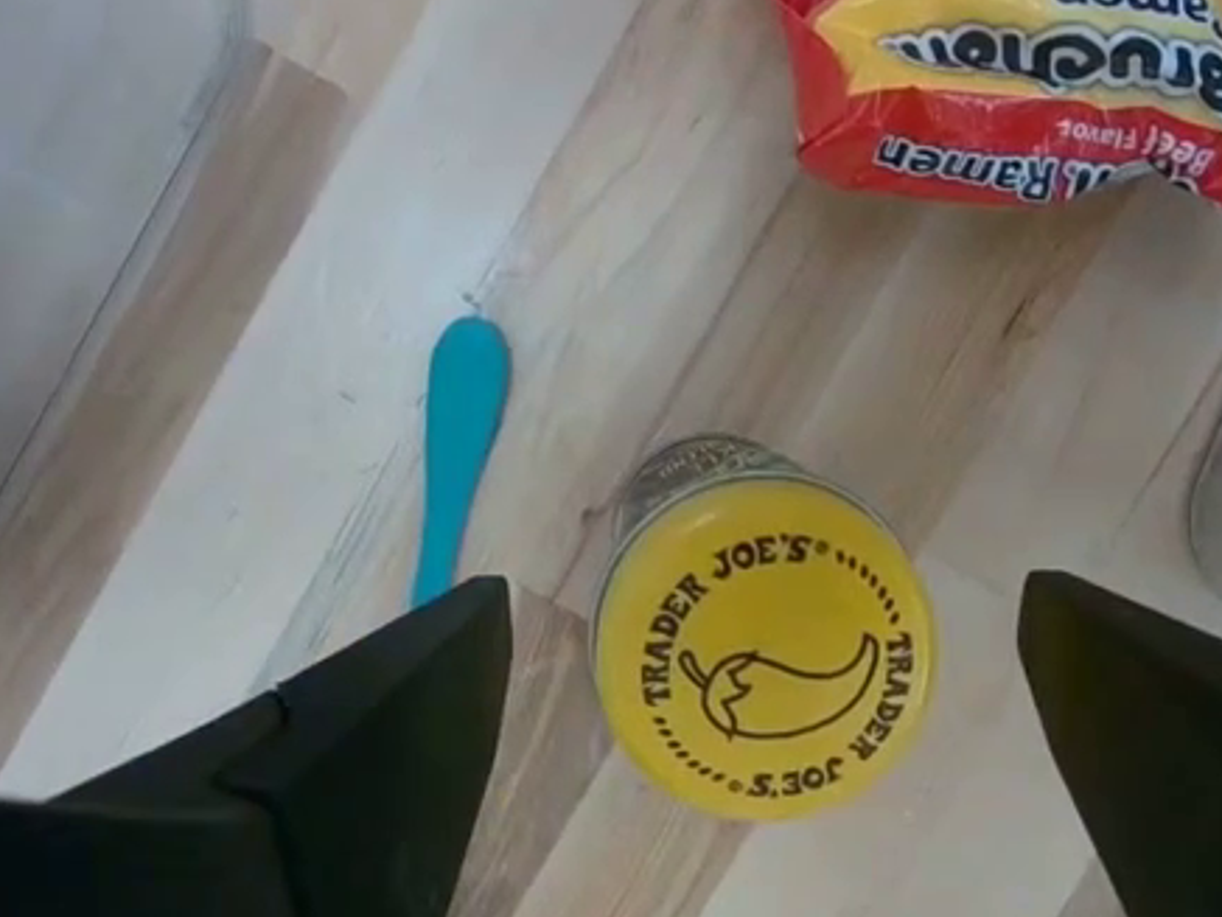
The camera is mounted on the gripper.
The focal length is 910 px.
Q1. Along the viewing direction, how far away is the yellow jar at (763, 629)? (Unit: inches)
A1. 4.8

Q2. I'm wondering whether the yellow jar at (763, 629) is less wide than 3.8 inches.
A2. yep

